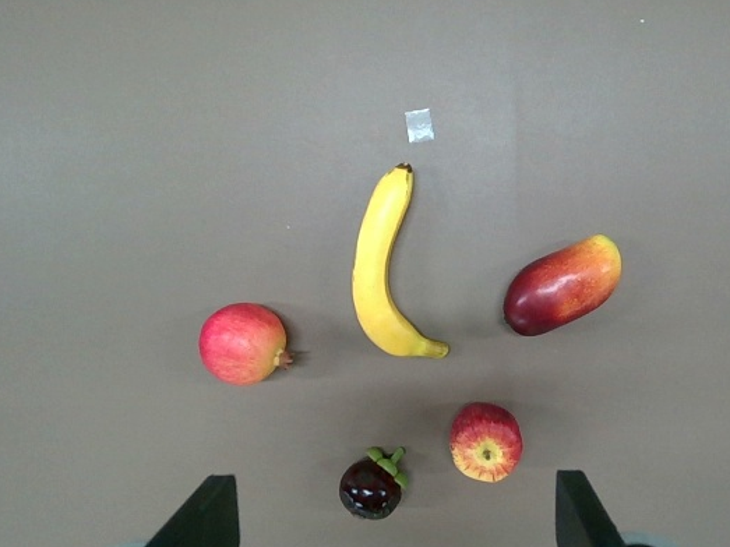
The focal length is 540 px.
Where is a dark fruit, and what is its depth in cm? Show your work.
Pixel: (371, 483)
Opposite edges: (373, 448), (373, 518)
Span in the image = 518 - 448 = 70 px
Real span ≈ 6.5 cm
Distance from the camera = focal length * real span / span in the image = 540 * 6.5 / 70 = 50.1 cm
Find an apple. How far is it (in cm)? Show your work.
Pixel: (483, 441)
Opposite edges: (486, 402), (486, 480)
Span in the image = 480 - 402 = 78 px
Real span ≈ 7.2 cm
Distance from the camera = focal length * real span / span in the image = 540 * 7.2 / 78 = 49.8 cm
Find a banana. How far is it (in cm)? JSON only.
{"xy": [388, 330], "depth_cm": 51.3}
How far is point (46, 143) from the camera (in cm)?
53.3
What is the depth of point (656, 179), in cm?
51.6
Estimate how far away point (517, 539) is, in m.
0.57
